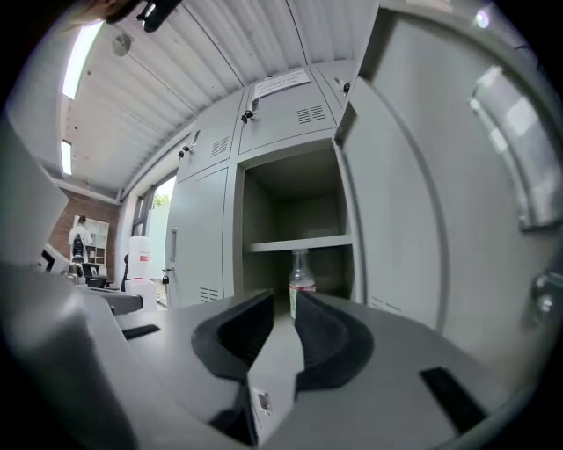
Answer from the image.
### Say the depth of the point at <217, 162>. In cm, please. Just the number.
35.2

### What is the distance between the point at <364, 265> and the point at <302, 279>, measured point to point? In cm, please. Just the number.
15.0

### Depth of the point at <364, 265> from the viewer? In cm, please. Just the number.
19.4

### what is distance of the point at <254, 282> to the camera
In cm, please. Just the number.
35.6

### Quick one: depth of the point at <207, 156>? In cm, please. Just the number.
37.9

### Does the gap between the lens and the point at <289, 106> exceed 20 centimeters?
Yes.

